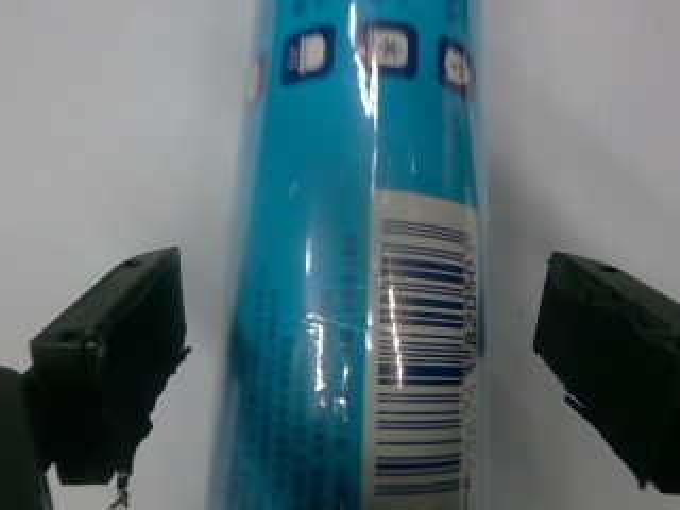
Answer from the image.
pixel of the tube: (358, 264)
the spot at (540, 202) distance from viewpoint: 15 cm
